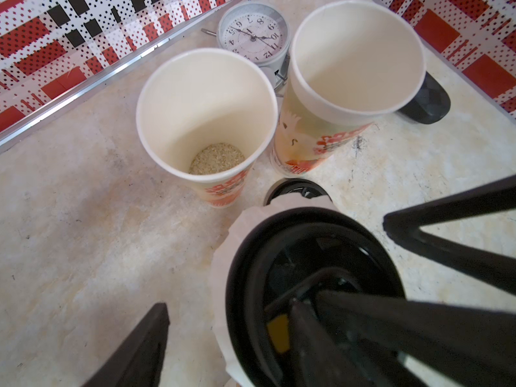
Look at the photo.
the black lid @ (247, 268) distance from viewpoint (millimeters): 105
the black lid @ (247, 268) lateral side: right
